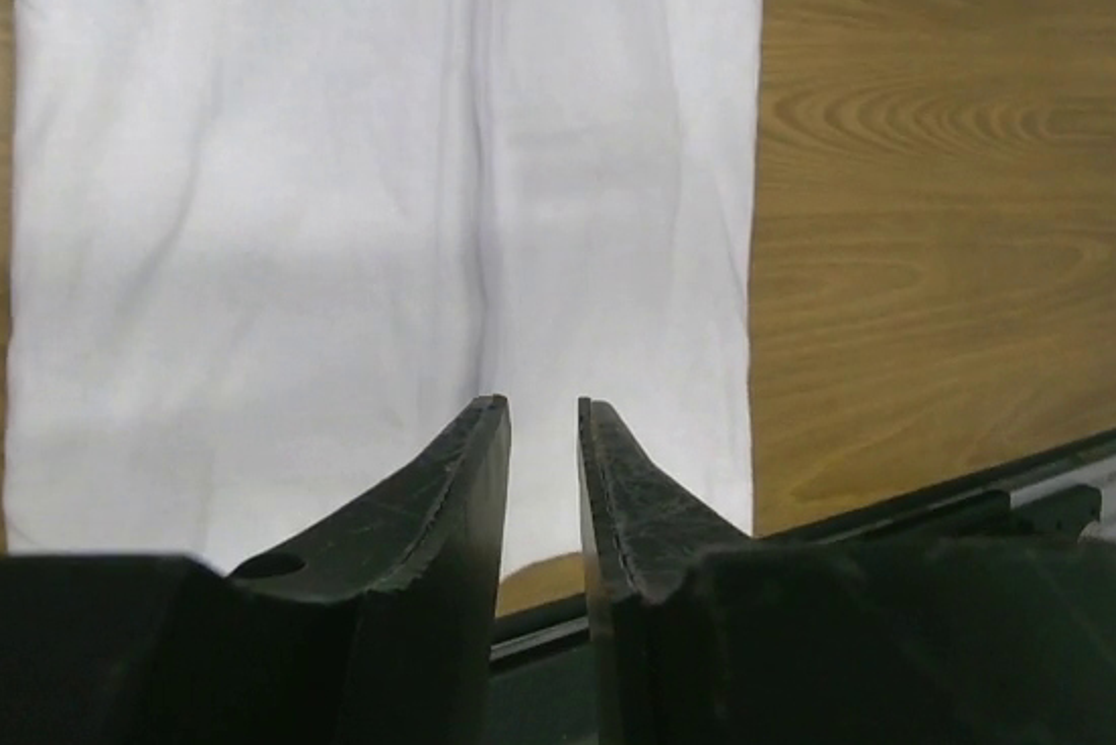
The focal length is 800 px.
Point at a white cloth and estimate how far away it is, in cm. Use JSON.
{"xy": [339, 193], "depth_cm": 24.1}
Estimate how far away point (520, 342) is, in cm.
27.7
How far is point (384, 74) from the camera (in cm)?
24.3
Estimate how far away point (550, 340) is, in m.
0.284
